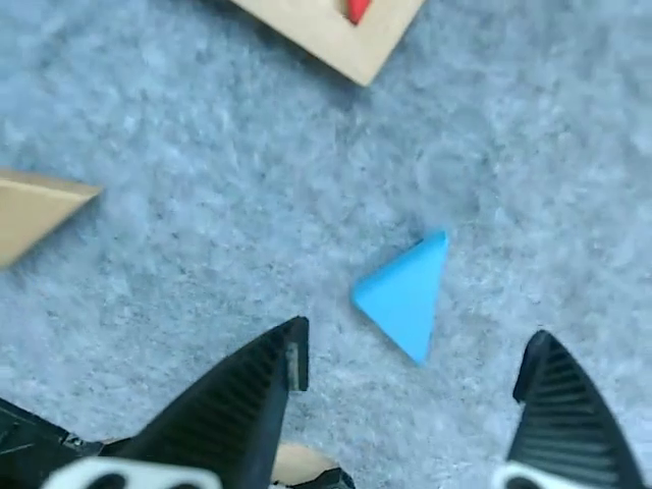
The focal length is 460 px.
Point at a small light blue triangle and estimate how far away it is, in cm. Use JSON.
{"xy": [397, 295], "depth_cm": 13.4}
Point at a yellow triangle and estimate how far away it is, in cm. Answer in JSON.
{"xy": [37, 203], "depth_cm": 12.4}
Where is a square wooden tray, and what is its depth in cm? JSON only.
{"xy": [357, 50], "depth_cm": 10.3}
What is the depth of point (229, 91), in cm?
11.7
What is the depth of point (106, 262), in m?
0.142
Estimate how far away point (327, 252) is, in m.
0.137
